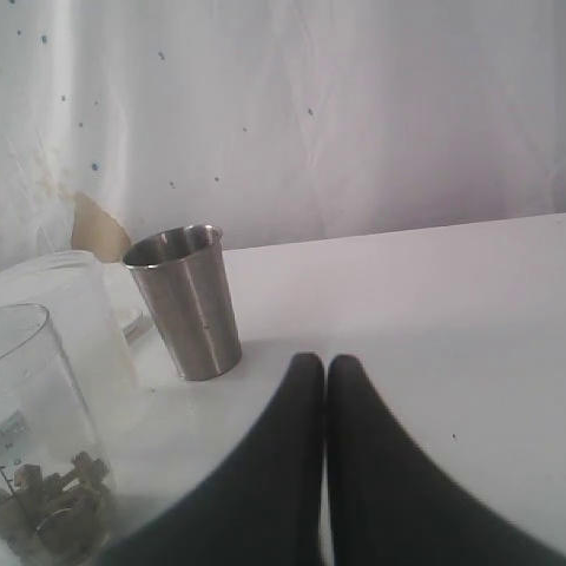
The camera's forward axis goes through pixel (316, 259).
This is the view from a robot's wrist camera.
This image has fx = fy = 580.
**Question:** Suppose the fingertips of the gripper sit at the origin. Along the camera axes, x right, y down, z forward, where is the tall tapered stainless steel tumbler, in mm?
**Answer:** (-115, -27, 344)

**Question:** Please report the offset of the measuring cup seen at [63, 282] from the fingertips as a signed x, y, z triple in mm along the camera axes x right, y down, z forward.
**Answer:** (-192, -15, 319)

